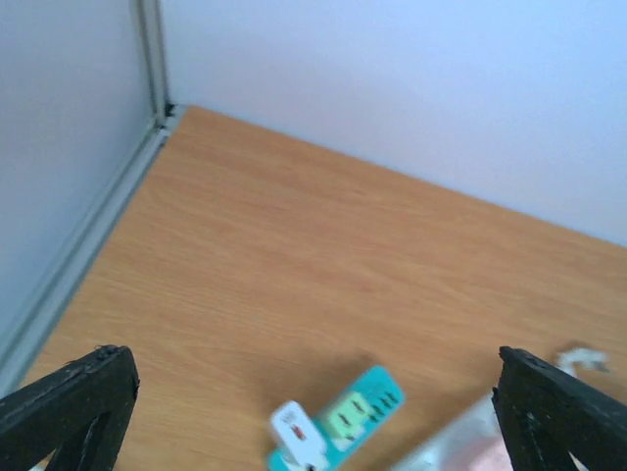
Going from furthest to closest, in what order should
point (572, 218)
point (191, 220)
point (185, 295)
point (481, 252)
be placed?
point (572, 218)
point (481, 252)
point (191, 220)
point (185, 295)

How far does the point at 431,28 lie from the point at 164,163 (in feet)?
1.27

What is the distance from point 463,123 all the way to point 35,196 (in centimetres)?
53.4

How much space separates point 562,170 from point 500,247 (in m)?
0.14

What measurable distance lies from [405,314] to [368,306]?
0.05 metres

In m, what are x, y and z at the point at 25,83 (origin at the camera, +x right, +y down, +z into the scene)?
(-0.255, -0.133, 0.340)

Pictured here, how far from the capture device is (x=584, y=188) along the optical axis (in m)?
0.59

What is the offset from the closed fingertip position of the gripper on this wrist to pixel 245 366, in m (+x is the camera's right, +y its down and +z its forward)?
(-0.073, 0.116, 0.332)

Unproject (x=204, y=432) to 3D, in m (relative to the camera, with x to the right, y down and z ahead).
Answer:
(-0.108, 0.202, 0.386)

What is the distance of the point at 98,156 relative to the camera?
494 millimetres

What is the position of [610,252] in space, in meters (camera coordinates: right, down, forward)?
(0.515, 0.034, 0.650)

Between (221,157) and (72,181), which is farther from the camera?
(221,157)

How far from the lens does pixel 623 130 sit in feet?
1.61

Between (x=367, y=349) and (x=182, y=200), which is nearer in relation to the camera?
(x=367, y=349)

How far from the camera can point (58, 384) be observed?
0.07 metres

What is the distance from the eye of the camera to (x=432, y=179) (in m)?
0.64

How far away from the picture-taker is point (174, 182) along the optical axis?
1.741 ft

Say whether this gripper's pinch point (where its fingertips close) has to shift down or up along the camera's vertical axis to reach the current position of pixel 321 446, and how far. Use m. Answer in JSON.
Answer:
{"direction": "down", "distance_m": 0.152}

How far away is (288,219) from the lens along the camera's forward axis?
54.0 centimetres

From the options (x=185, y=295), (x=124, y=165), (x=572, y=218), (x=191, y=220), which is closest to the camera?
(x=185, y=295)

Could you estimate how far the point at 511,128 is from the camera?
0.52m

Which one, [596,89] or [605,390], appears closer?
[596,89]

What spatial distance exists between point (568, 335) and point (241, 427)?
1.540 ft

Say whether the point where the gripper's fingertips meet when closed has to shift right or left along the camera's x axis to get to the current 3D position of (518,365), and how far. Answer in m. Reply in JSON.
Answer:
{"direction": "right", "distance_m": 0.045}

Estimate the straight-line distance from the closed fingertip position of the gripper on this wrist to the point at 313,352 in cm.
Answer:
37.3

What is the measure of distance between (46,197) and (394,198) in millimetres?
461

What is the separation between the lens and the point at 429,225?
59.2 cm
